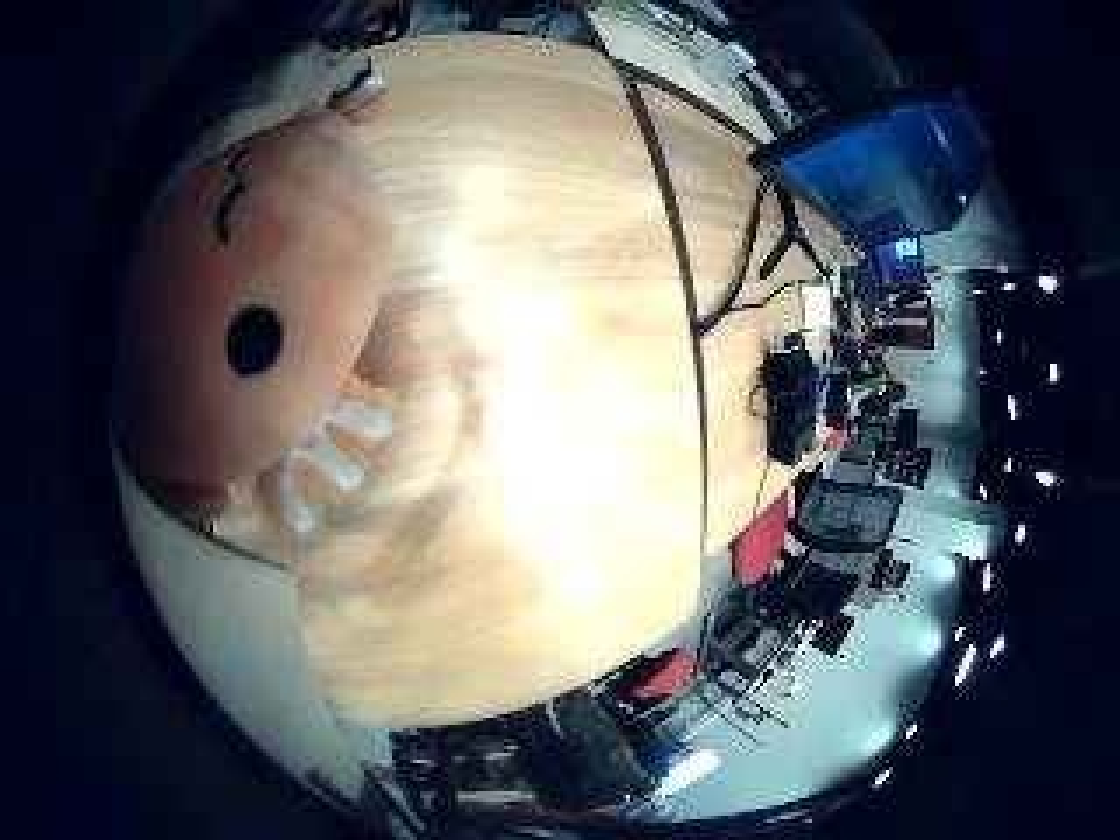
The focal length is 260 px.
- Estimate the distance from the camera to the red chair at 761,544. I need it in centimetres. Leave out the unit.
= 89
